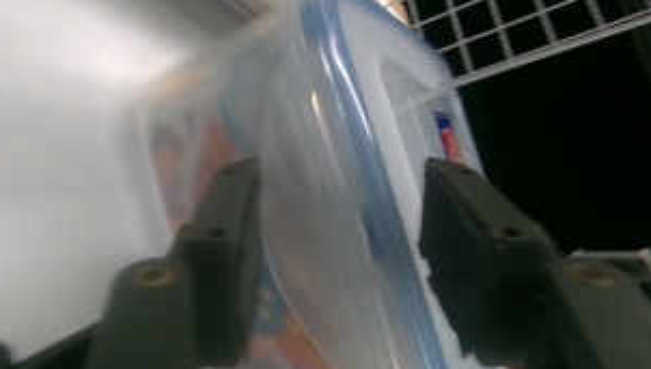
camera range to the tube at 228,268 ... Not in this picture.
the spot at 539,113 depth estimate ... 1198 millimetres.
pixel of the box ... 313,126
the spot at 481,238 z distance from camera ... 79 millimetres.
